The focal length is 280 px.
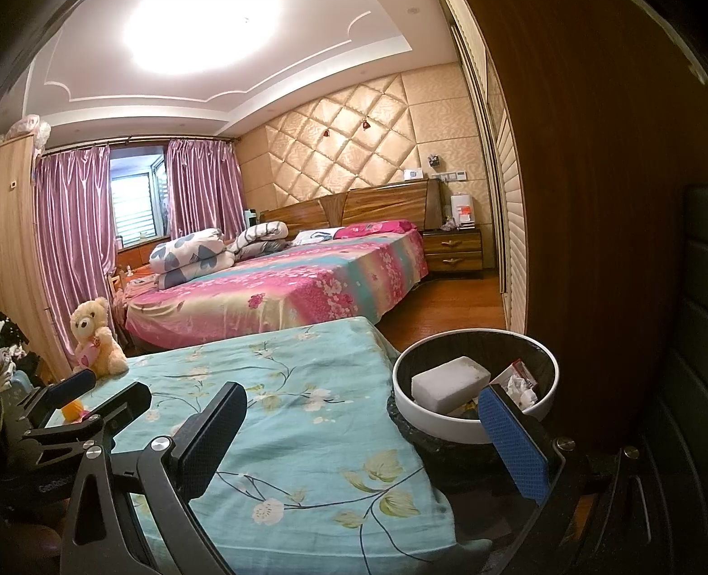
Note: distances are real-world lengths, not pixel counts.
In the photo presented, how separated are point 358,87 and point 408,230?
1.771 metres

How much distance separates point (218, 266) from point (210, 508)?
1734 millimetres

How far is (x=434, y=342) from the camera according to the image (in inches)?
15.00

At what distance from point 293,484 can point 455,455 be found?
151 mm

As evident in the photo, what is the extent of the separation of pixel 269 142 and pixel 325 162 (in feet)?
2.864

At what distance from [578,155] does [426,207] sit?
6.555 feet

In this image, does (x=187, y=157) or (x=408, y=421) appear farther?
(x=187, y=157)

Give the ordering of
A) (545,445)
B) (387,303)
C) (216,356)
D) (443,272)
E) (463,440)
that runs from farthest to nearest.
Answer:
(443,272) → (387,303) → (216,356) → (463,440) → (545,445)

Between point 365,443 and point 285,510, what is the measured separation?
0.345ft

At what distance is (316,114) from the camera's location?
8.784ft

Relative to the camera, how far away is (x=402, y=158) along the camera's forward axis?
8.119 feet

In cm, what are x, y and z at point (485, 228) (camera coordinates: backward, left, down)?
(-222.9, -114.1, -52.6)

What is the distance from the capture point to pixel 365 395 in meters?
0.317

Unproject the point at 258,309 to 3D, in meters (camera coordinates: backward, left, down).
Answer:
(-0.851, 0.301, 0.068)

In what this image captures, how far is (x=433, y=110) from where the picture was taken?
7.402 ft

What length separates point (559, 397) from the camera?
0.405 m

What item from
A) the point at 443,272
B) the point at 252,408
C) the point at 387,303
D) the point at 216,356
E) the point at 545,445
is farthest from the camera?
the point at 443,272

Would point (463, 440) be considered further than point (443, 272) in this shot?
No

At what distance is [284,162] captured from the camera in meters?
2.932

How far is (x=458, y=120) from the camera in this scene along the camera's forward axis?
2.195 meters

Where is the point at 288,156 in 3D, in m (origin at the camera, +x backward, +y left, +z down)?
(-2.896, 0.746, -1.505)

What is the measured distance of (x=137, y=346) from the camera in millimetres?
1423
